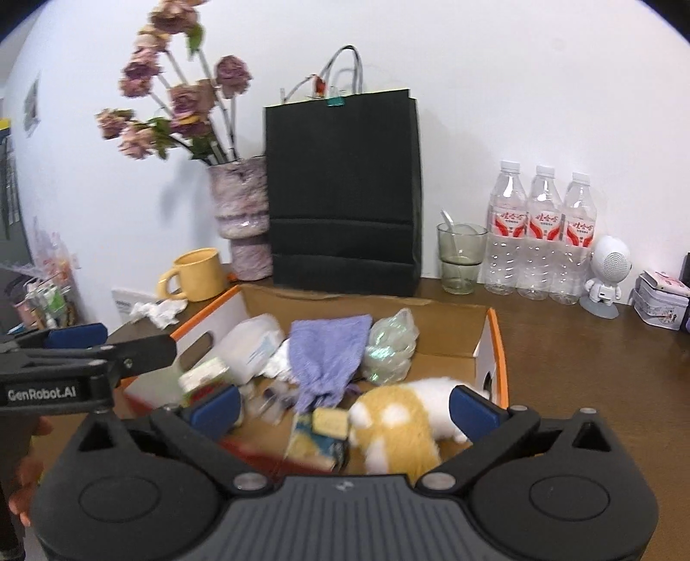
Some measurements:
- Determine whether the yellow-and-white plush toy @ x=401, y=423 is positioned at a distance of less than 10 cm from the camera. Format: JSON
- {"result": false}
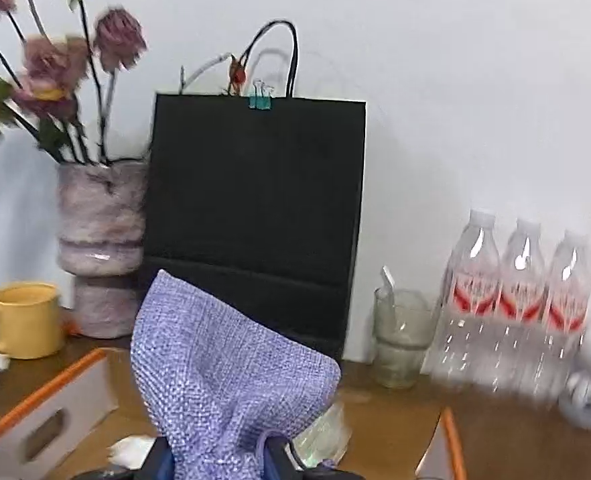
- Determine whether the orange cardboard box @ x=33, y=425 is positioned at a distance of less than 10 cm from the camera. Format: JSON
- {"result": false}
